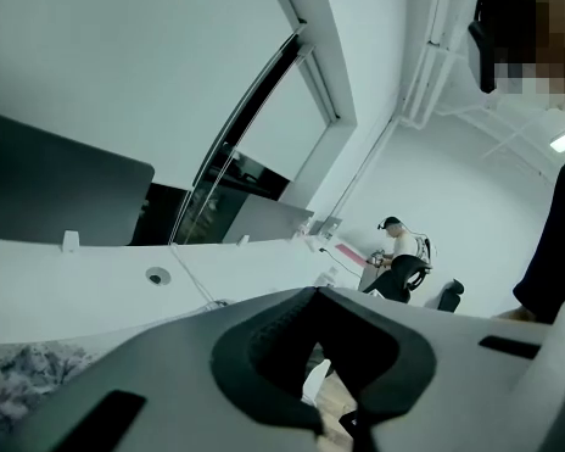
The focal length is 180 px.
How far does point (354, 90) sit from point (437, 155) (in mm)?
1959

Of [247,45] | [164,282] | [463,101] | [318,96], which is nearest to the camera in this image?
[164,282]

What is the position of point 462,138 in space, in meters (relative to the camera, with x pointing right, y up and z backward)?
(2.456, 1.161, -1.625)

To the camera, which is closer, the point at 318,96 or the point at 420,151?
the point at 318,96

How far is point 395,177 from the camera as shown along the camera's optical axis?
2.084m

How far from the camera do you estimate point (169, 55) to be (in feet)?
1.072

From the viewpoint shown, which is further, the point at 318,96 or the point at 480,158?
the point at 480,158

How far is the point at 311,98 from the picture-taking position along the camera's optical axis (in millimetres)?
876

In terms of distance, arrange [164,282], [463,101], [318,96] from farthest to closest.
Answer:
[463,101] → [318,96] → [164,282]

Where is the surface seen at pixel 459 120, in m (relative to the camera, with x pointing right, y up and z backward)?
(2.493, 1.465, -1.610)

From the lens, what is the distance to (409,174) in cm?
199.8

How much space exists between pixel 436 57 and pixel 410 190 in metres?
1.584

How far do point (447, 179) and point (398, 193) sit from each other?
0.717 metres

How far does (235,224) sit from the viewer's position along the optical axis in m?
0.678

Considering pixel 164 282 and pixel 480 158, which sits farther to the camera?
pixel 480 158

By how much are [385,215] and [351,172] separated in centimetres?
84.1

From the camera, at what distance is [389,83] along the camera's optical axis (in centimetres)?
112.6

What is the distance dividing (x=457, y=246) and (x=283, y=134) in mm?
2501

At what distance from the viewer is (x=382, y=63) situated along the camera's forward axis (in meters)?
0.824

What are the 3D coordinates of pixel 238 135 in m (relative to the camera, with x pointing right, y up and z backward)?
(-0.196, 0.372, -0.718)

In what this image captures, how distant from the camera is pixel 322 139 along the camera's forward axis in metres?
1.209

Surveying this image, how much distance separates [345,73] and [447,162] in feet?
7.085

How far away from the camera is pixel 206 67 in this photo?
0.417 m
